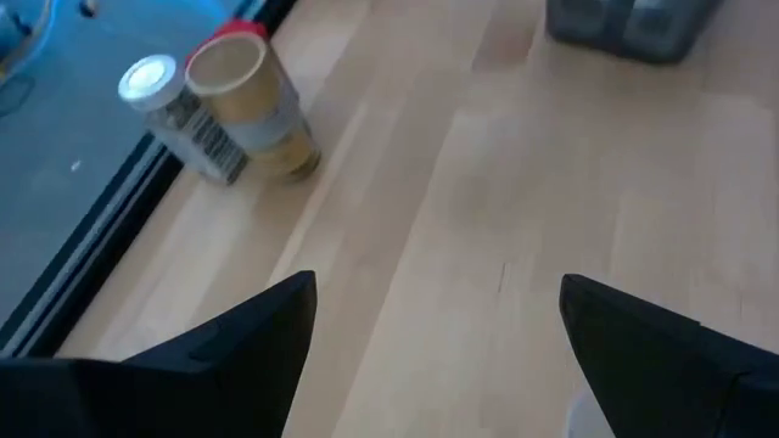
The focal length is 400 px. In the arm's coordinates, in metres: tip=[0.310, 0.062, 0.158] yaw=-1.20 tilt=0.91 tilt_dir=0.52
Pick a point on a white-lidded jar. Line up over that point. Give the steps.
White-lidded jar: pixel (192, 135)
Where the gripper would land: (458, 386)
Error right in the picture: about -0.189 m
Error up in the picture: about 0.179 m
Picture right, in the arm's axes = (cos(yaw), sin(yaw)) = (cos(-1.20), sin(-1.20)) = (0.362, -0.932)
Picture up, in the arm's axes = (-sin(yaw), cos(yaw)) = (0.932, 0.362)
Move = error right * picture right + error up * picture up = -0.189 * (0.362, -0.932) + 0.179 * (0.932, 0.362) = (0.098, 0.241) m
Goal = tip + move = (0.310, 0.062) + (0.098, 0.241) = (0.408, 0.303) m
Length of the move = sqrt(0.098^2 + 0.241^2) = 0.260 m
Lined up before moving (within 0.02 m)? 0.260 >= 0.02, so no
